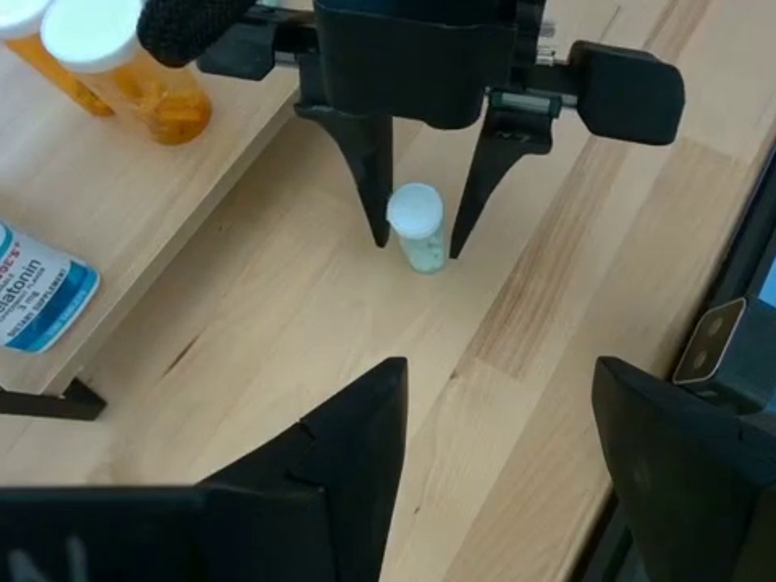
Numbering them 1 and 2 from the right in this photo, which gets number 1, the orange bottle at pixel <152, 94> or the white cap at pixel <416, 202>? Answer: the white cap
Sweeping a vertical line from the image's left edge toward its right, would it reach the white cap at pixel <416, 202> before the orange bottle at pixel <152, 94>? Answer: no
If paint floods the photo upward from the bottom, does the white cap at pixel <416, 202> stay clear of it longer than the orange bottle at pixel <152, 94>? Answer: no
